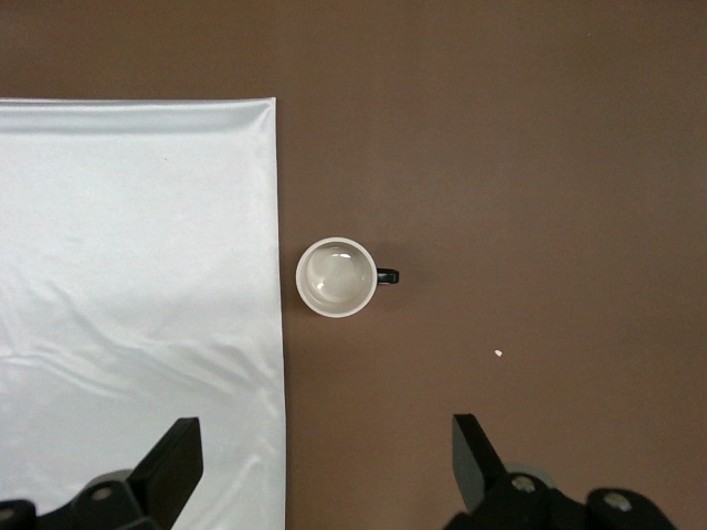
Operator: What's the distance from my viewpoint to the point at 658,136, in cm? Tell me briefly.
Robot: 58.9 centimetres.
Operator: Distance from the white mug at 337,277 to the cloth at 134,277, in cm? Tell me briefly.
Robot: approx 27.5 centimetres
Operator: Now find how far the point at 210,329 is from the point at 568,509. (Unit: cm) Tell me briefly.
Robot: Somewhere around 54.3 centimetres.
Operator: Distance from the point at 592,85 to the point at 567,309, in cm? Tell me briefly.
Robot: About 31.1 centimetres.
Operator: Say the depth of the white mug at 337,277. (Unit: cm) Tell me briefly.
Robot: About 57.8 centimetres from the camera.
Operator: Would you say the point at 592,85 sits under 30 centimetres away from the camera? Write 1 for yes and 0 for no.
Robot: 0
